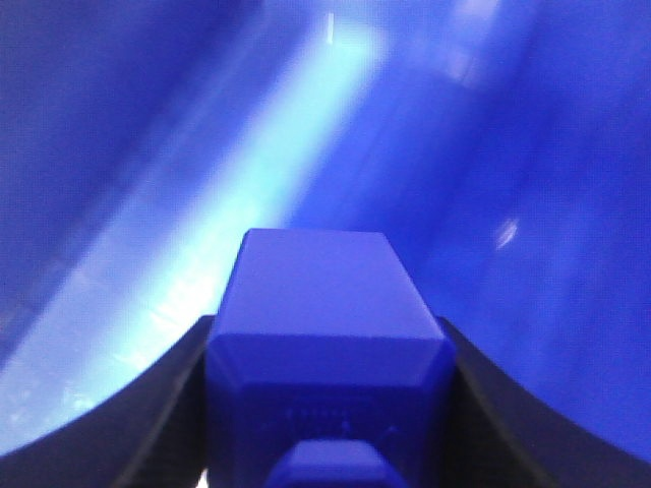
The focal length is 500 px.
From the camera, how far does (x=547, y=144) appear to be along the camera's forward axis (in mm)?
311

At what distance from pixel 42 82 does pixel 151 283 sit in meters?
0.12

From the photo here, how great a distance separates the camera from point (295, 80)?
350 millimetres

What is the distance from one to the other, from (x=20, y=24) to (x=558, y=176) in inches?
11.78

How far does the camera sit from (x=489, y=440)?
7.6 cm

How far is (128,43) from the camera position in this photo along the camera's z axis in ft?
1.00

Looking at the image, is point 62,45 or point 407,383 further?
point 62,45

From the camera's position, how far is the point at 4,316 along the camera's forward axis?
1.000ft

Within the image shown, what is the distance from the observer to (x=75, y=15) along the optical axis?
26.6 centimetres

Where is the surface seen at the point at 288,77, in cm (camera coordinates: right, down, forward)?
(-2.6, -10.6, 35.2)

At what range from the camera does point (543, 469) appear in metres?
0.06

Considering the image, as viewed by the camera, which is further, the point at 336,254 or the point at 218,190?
the point at 218,190

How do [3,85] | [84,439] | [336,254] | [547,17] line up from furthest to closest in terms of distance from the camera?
[547,17] → [3,85] → [336,254] → [84,439]

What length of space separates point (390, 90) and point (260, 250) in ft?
0.78

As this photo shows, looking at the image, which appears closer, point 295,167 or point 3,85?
point 3,85

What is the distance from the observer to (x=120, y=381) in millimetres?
288

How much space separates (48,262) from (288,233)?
0.23 metres

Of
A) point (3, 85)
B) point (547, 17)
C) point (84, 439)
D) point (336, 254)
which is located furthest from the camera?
point (547, 17)

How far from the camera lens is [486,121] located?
1.057 ft

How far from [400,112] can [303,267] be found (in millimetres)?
233

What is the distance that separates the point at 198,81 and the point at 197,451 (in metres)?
0.31

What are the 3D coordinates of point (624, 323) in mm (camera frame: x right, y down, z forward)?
(147, 47, 250)

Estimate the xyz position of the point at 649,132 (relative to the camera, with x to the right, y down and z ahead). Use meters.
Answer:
(0.194, -0.058, 0.303)
